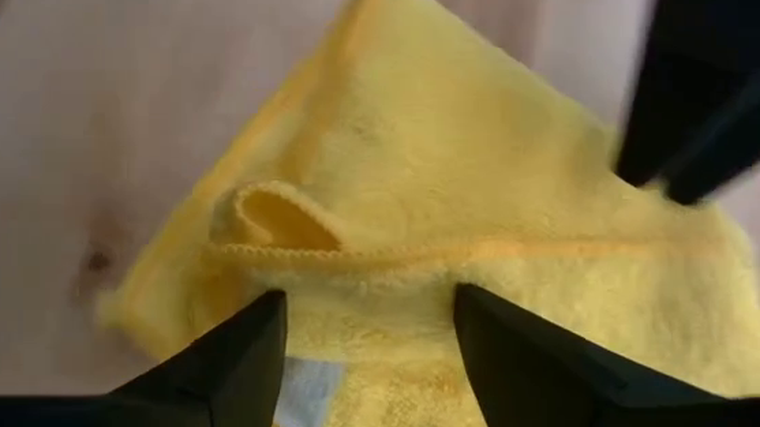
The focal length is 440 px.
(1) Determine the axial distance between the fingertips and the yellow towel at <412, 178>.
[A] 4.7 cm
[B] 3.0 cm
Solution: [B] 3.0 cm
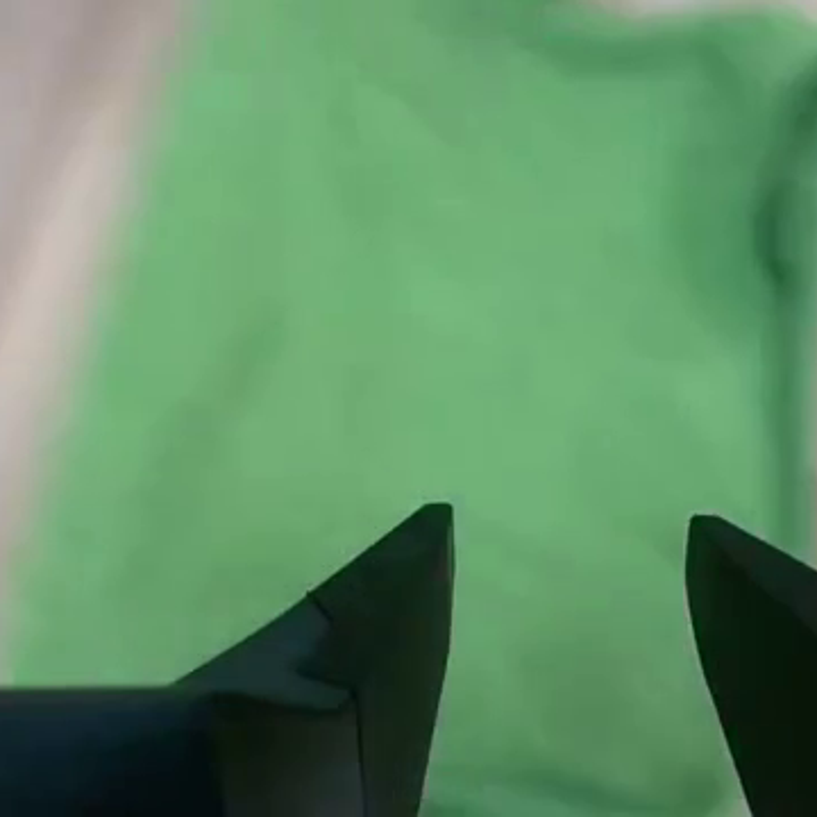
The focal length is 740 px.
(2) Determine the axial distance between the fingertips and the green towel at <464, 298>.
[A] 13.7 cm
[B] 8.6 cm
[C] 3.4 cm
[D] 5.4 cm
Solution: [B] 8.6 cm
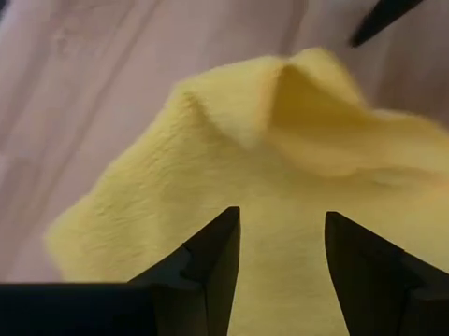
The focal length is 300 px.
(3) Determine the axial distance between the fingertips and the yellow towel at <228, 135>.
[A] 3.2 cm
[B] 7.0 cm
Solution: [A] 3.2 cm
